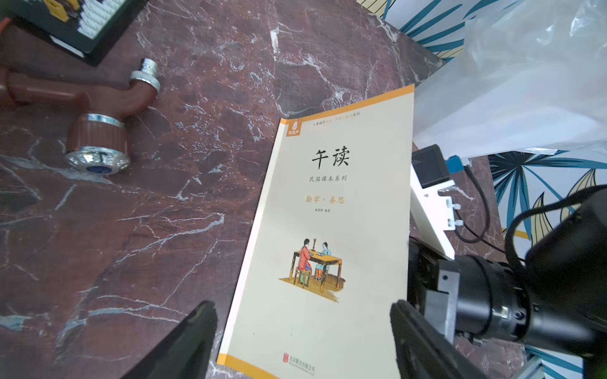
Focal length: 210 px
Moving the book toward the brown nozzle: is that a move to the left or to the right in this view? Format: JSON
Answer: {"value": "left"}
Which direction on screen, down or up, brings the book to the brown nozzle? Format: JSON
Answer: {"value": "up"}
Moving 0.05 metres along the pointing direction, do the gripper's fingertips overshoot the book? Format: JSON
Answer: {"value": false}
